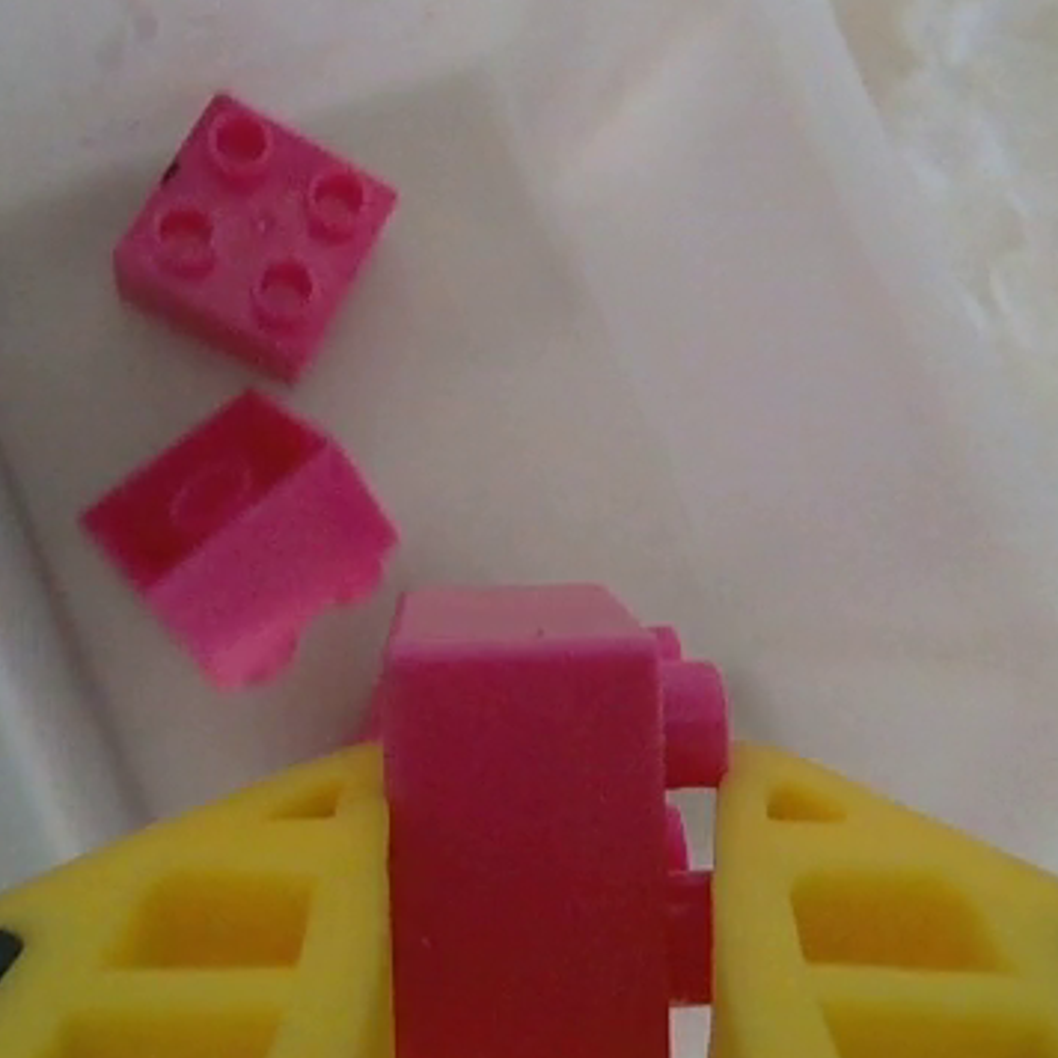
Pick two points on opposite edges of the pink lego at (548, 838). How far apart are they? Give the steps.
Real span ≈ 1.9 cm
Endpoints: (390, 838), (682, 838)
Apparent span = 682 - 390 = 292 px
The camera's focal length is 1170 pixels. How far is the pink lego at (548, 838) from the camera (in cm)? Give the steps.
Distance from the camera = focal length * real span / apparent span = 1170 * 1.9 / 292 = 7.6 cm
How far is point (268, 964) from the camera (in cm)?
7.1
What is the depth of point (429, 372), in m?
0.197
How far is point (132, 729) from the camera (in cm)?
17.2
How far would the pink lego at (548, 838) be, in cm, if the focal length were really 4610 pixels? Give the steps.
Distance from the camera = focal length * real span / apparent span = 4610 * 1.9 / 292 = 30.0 cm
